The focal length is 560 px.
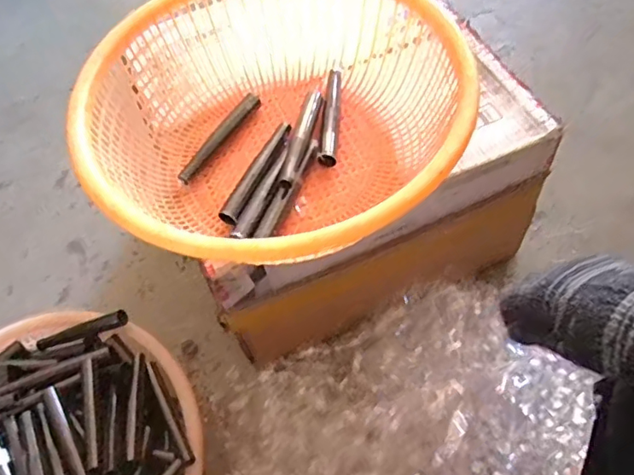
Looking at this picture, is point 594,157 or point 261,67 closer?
point 261,67

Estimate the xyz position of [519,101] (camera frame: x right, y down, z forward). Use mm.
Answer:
(247, -166, 680)

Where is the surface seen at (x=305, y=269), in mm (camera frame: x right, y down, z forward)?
(-14, 38, 645)

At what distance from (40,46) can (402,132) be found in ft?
3.188

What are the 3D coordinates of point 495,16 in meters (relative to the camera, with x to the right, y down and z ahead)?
(0.378, -0.468, 1.179)

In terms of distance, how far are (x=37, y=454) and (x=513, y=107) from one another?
0.688 meters

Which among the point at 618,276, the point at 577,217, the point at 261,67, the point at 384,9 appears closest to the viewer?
the point at 618,276

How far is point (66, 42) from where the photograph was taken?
1.231 meters

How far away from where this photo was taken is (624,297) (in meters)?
0.350

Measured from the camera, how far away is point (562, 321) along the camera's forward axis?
0.363 m

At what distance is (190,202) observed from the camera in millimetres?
639

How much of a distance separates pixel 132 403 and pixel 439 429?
0.376 meters

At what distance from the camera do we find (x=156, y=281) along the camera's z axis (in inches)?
36.03

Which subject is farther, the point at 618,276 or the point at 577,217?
the point at 577,217

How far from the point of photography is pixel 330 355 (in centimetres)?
80.4

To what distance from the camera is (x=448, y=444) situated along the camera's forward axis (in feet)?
2.238

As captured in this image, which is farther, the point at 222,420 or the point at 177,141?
the point at 222,420

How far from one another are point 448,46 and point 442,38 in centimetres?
1.2

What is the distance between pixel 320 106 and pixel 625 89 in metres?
0.717

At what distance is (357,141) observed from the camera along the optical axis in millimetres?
670

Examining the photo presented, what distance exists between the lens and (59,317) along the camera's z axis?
0.792 metres

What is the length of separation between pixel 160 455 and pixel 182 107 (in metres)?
0.433

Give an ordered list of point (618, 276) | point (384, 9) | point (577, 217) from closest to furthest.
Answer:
point (618, 276) < point (384, 9) < point (577, 217)
